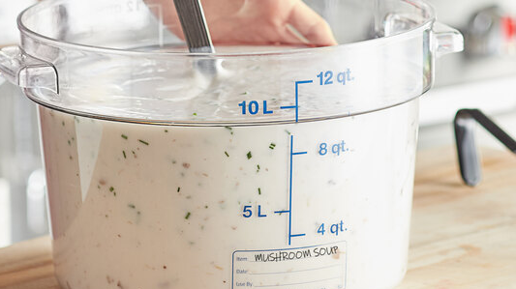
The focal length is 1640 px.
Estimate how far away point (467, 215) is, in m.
1.462
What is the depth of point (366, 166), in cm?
121.8
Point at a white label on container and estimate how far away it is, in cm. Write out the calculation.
Position in the image: (288, 273)
Edge pixels: (231, 279), (346, 266)
Size in pixels = √((346 − 231)² + (279 − 266)²) = 116 px
Physical size ≈ 8.5 cm
Depth = focal length × physical size ÷ size in pixels = 1640 × 8.5 ÷ 116 = 120.2 cm
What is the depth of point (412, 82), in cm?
125.0
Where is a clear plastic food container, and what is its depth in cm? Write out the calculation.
Position in the image: (227, 155)
Edge pixels: (45, 147), (412, 158)
Size in pixels = √((412 − 45)² + (158 − 147)²) = 367 px
Physical size ≈ 27.2 cm
Depth = focal length × physical size ÷ size in pixels = 1640 × 27.2 ÷ 367 = 121.5 cm
